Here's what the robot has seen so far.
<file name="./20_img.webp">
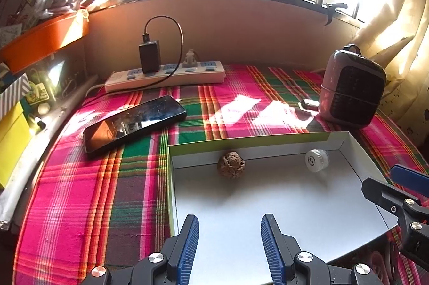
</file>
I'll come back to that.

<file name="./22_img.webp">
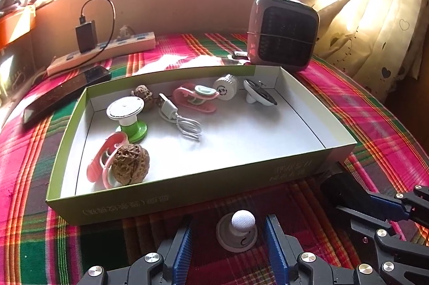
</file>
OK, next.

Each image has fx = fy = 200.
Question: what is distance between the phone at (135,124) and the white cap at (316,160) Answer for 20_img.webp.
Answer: 24.5cm or so.

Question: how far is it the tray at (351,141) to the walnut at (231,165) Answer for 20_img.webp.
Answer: Just about 17.6cm.

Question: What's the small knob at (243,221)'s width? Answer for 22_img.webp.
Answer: I'd put it at 1.2cm.

